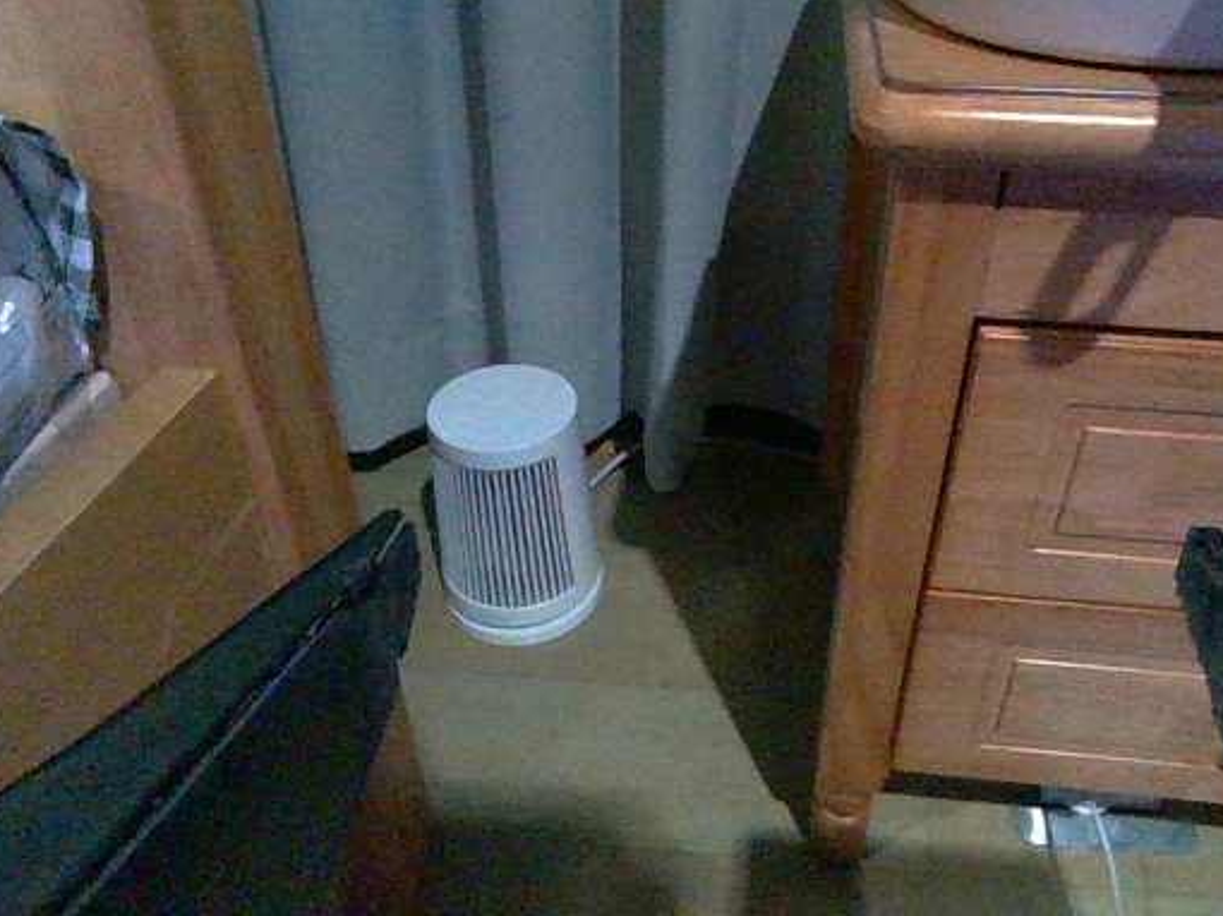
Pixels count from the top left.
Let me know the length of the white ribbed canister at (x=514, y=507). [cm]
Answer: 22.8 centimeters.
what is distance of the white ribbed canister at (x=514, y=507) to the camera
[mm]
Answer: 724 millimeters.
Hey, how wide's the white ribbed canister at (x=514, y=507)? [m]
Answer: 0.121 meters.
